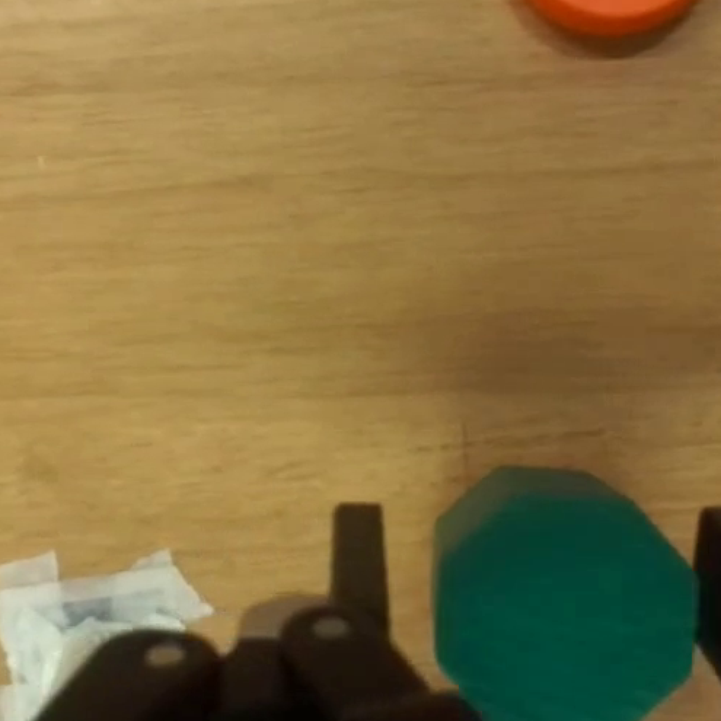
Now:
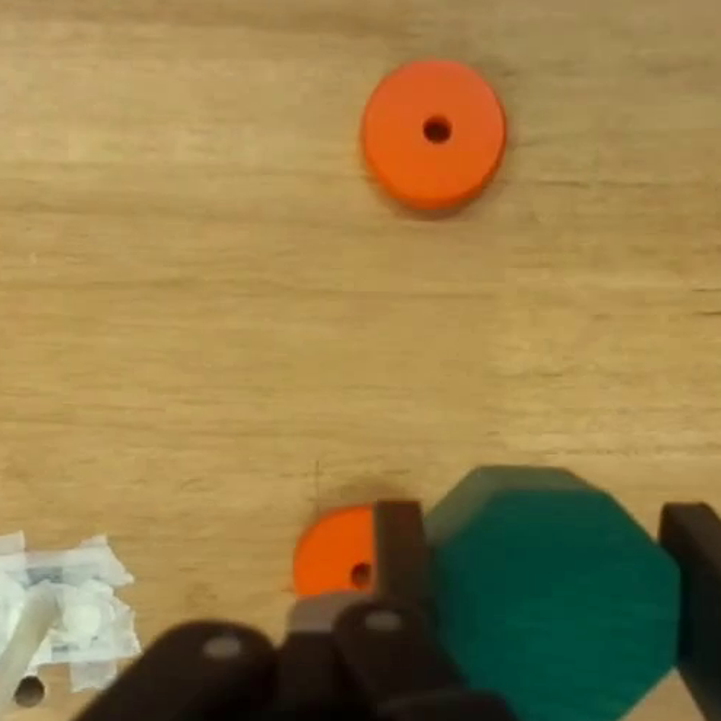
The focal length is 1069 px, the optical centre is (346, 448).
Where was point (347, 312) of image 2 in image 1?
[497, 204]
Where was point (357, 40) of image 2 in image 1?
out of view
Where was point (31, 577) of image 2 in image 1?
[69, 615]
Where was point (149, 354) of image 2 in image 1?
[214, 288]
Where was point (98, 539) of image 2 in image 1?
[159, 556]
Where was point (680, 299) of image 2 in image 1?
out of view
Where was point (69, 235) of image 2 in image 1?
[90, 124]
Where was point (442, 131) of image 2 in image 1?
out of view
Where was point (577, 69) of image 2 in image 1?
out of view
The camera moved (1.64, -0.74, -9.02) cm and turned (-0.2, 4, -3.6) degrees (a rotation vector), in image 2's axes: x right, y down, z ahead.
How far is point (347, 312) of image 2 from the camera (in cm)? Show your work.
Same point in image 1: (497, 204)
Lens distortion: small
Without the rotation = (497, 204) rotated by (0.2, -4, 3.6) degrees = (437, 210)
Disparity in y = 210 − 312 = -102 px
Pixels from centre = 210 − 448 = -238 px
Depth = (focal length × move down − pixels from centre × move ahead) / disparity = (1069 × (-0.74) − (-238) × (-9.02)) / (-102) = (-791.06 − 2146.76) / (-102) = -2937.82 / (-102) = 28.8 cm
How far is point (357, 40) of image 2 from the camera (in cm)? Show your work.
Same point in image 1: out of view, so can't triangulate
Depth by eye ≈ 28.0 cm
